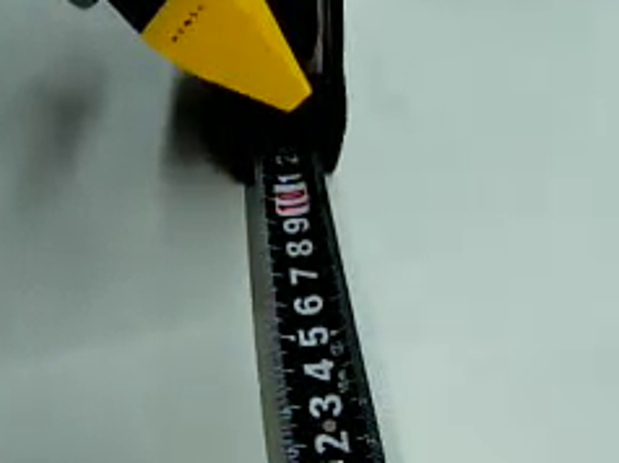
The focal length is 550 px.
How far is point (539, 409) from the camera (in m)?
0.143
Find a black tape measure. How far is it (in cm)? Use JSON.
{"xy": [310, 347], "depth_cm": 13.8}
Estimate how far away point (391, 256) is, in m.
0.176
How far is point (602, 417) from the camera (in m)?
0.141
